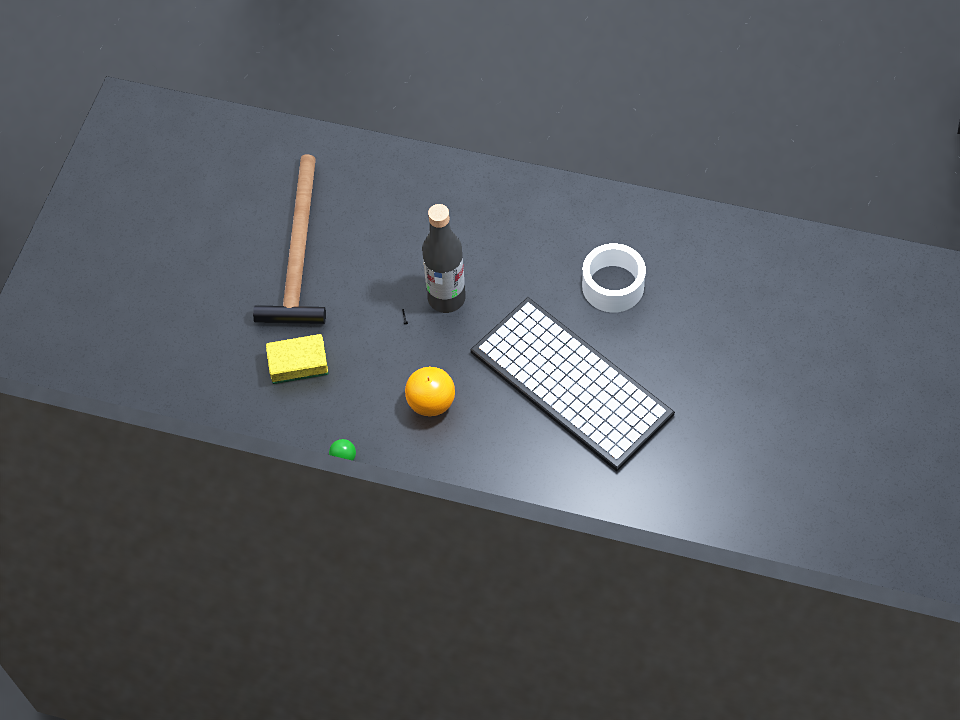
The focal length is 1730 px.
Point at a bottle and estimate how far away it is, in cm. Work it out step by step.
Position in the image: (443, 263)
Opposite edges: (423, 260), (462, 256)
Apparent size = sqrt((462 - 423)^2 + (260 - 256)^2) = 39 px
True size ≈ 5.8 cm
Distance from the camera = focal length * true size / apparent size = 1730 * 5.8 / 39 = 257.3 cm
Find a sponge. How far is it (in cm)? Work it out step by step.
Position in the image: (297, 359)
Opposite edges: (268, 363), (325, 354)
Apparent size = sqrt((325 - 268)^2 + (363 - 354)^2) = 58 px
True size ≈ 8.8 cm
Distance from the camera = focal length * true size / apparent size = 1730 * 8.8 / 58 = 262.5 cm
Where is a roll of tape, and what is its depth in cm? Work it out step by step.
Position in the image: (618, 259)
Opposite edges: (610, 311), (616, 244)
Apparent size = sqrt((616 - 610)^2 + (311 - 244)^2) = 67 px
True size ≈ 10.8 cm
Distance from the camera = focal length * true size / apparent size = 1730 * 10.8 / 67 = 278.9 cm
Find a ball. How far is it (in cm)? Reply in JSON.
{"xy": [343, 449], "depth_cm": 255.3}
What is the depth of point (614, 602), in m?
2.08
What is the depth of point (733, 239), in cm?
276.2
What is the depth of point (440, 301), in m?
2.68
